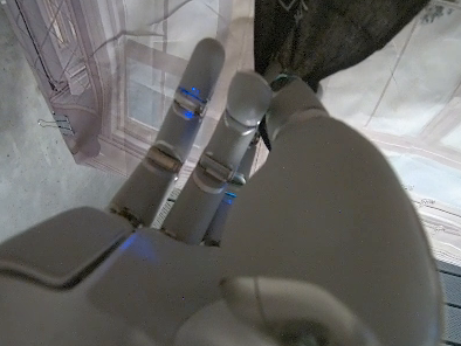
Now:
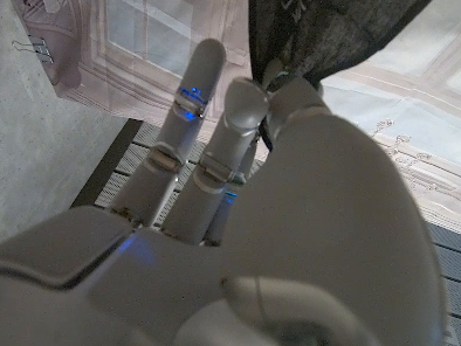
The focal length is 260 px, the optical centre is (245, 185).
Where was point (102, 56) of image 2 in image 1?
[121, 129]
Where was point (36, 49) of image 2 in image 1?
[59, 125]
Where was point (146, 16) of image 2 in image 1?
[163, 97]
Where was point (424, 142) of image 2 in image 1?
[426, 189]
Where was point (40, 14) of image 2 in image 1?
[65, 97]
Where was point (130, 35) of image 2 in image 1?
[148, 112]
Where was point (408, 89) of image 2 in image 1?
[407, 147]
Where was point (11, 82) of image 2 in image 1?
[32, 152]
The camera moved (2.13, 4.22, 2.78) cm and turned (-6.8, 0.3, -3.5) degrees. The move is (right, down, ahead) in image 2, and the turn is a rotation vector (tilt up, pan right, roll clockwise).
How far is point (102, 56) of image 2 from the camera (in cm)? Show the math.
Same point in image 1: (121, 129)
Lens distortion: small, but non-square pixels can throw off triangulation
Depth by eye ≈ 51.2 cm
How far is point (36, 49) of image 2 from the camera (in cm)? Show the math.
Same point in image 1: (59, 125)
Lens distortion: small, but non-square pixels can throw off triangulation
Depth by eye ≈ 57.0 cm
